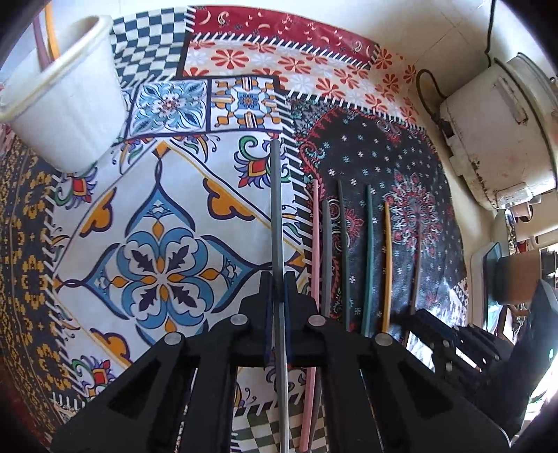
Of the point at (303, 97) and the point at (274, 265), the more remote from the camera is the point at (303, 97).
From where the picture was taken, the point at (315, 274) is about 143 millimeters away.
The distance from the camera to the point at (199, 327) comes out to 116 millimeters.
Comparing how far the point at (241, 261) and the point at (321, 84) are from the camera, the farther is the point at (321, 84).
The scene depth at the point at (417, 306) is 174 millimeters.
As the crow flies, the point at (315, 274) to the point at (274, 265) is 32 millimeters.
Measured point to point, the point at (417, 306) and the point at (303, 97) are 241 millimeters apart.
